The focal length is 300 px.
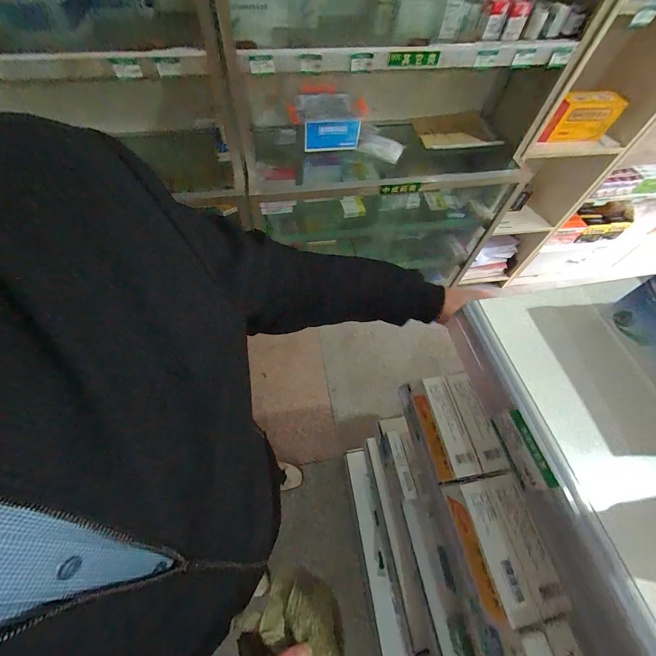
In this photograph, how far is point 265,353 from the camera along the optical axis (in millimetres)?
1536

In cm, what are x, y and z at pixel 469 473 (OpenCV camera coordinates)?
(17.8, 18.3, 37.6)

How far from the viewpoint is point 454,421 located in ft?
1.342

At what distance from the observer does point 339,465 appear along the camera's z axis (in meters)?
1.282

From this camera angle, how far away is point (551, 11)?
83.3 centimetres

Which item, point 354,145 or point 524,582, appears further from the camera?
point 354,145

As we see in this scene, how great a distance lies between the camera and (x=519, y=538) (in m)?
0.339

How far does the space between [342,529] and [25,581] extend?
1276 mm

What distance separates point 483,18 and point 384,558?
65.29 inches

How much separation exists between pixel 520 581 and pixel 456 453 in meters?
0.134

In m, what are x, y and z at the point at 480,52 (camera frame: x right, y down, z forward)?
(0.409, -0.738, 0.802)

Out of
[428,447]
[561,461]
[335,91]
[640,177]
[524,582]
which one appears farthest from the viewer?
[640,177]

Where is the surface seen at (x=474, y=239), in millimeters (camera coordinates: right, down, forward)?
(646, -390, 1316)

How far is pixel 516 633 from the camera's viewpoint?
0.306m

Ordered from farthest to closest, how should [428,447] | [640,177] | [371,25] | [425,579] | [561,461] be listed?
[640,177]
[371,25]
[425,579]
[428,447]
[561,461]

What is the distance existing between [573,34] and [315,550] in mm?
1896

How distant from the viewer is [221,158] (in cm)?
98.8

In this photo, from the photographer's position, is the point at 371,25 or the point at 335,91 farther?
the point at 335,91

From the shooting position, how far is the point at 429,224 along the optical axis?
1.320 metres

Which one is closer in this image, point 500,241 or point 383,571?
point 383,571

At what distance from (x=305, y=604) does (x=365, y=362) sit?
1.210m

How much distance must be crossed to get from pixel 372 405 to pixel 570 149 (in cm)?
126.7

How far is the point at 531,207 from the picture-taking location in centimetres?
147.3
